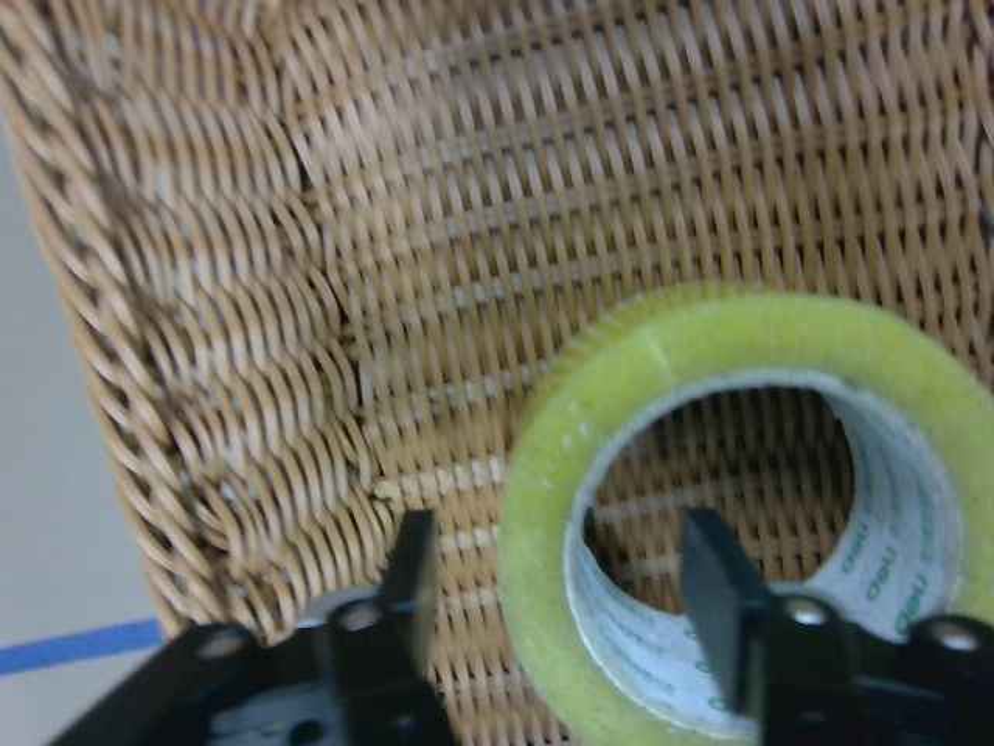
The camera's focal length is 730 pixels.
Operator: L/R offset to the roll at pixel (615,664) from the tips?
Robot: Close to 13mm to the right.
